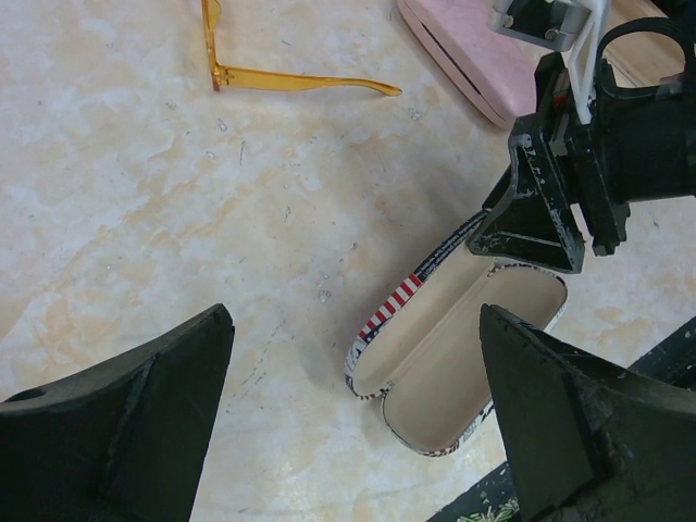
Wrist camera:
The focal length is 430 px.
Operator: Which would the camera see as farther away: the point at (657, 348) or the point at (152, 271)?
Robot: the point at (657, 348)
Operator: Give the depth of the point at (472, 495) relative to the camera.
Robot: about 0.292 meters
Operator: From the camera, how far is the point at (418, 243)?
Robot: about 0.325 meters
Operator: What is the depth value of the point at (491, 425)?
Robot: about 0.306 meters
